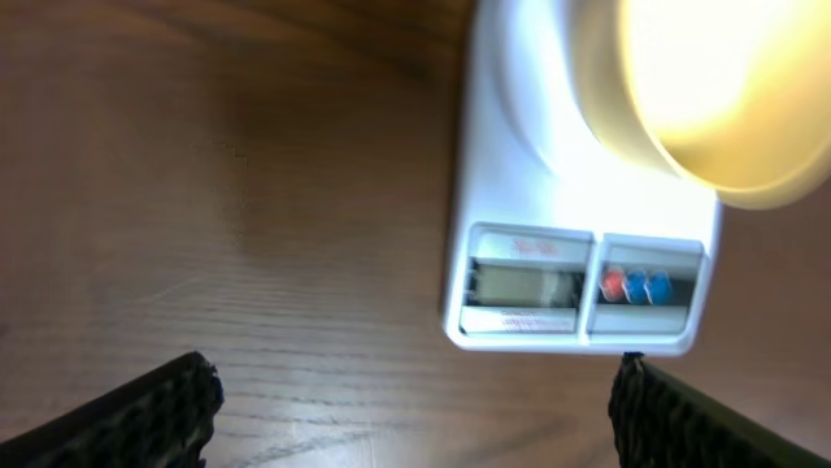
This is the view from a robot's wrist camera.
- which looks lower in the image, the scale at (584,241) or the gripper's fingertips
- The gripper's fingertips
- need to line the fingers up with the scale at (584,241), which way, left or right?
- Right
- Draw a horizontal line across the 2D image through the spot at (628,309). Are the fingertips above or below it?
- Below
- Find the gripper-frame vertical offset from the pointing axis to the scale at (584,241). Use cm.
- 2.6 cm down
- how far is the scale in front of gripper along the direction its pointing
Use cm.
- 12.1 cm
